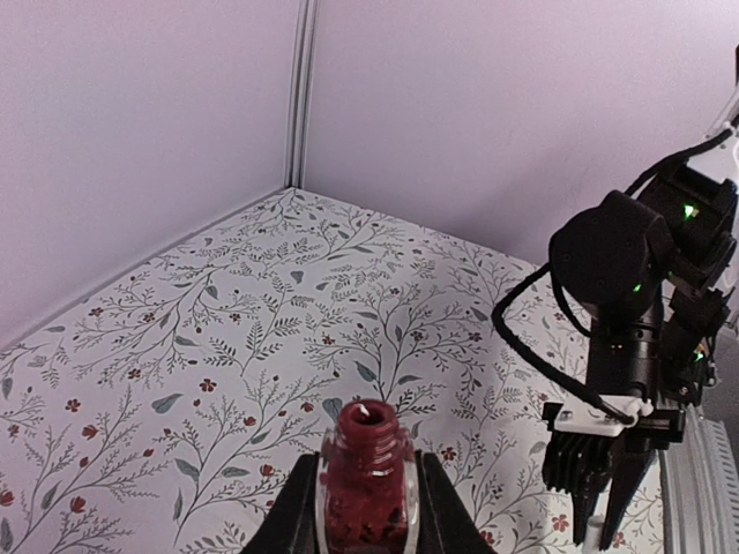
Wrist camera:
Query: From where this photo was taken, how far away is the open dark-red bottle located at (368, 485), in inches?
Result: I'd say 2.8 in.
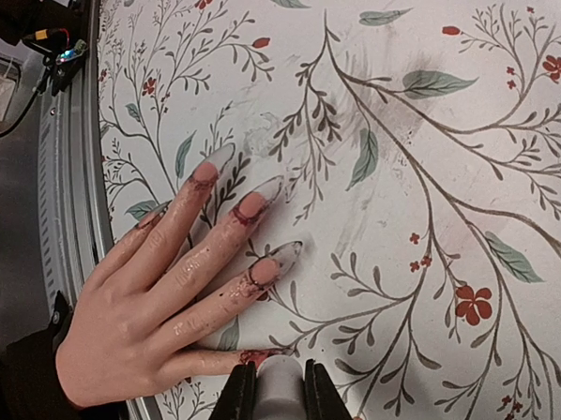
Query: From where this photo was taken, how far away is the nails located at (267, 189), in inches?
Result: I'd say 5.3 in.
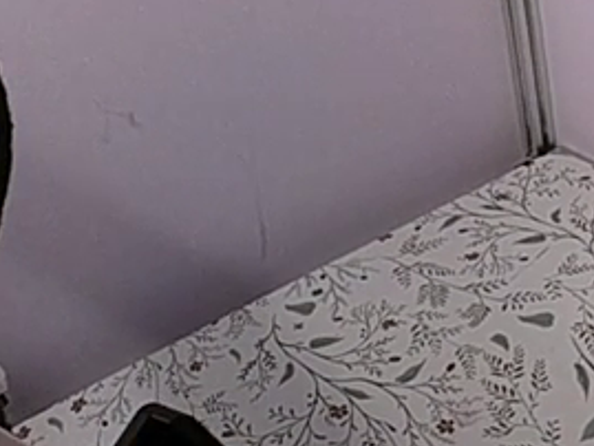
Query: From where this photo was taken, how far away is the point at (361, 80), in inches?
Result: I'd say 30.7 in.
